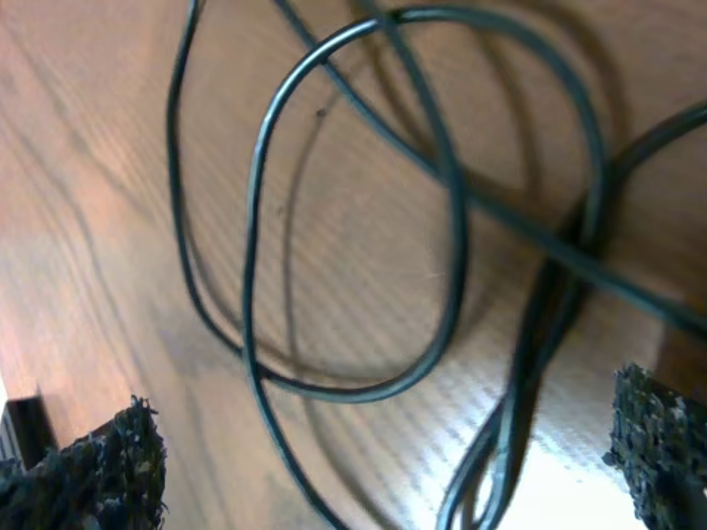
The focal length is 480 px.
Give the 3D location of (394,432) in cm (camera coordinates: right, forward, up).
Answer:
(1.3, 14.7, -5.2)

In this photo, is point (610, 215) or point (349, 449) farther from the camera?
point (349, 449)

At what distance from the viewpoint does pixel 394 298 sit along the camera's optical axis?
0.149 metres

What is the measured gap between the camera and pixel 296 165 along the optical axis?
182mm

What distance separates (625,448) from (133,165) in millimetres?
275

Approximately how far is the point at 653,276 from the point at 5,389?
514 mm

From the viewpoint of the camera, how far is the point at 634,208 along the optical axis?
0.105 metres

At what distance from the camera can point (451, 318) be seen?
134 mm

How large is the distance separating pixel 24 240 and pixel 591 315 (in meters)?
0.452

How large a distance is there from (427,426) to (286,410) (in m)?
0.063

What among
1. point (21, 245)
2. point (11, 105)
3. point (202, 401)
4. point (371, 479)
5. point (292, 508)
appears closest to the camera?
point (371, 479)

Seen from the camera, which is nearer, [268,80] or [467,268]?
[467,268]

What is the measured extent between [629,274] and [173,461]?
22.0cm

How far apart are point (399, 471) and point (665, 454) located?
88 mm

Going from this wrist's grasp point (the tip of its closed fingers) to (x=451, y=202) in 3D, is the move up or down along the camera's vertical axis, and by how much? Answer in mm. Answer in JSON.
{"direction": "up", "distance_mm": 52}

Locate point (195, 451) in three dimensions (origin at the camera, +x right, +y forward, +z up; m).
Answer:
(-0.073, 0.222, -0.086)

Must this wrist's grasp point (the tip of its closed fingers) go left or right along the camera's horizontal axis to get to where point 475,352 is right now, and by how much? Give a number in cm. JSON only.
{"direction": "right", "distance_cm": 3.0}

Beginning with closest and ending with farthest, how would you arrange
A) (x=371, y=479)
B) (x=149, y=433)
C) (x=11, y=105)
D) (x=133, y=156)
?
(x=149, y=433), (x=371, y=479), (x=133, y=156), (x=11, y=105)

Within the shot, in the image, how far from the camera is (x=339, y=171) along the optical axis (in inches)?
6.56

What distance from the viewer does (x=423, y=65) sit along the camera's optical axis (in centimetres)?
14.5

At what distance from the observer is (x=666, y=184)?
0.331 feet

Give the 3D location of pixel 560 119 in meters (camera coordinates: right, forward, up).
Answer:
(0.051, 0.116, 0.036)

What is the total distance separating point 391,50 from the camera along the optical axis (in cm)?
15.3

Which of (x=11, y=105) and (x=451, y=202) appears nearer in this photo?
(x=451, y=202)

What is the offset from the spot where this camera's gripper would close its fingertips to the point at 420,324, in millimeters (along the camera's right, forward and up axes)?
(17, 47, 17)

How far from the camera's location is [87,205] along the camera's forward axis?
1.048 feet

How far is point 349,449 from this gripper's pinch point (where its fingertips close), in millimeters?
70
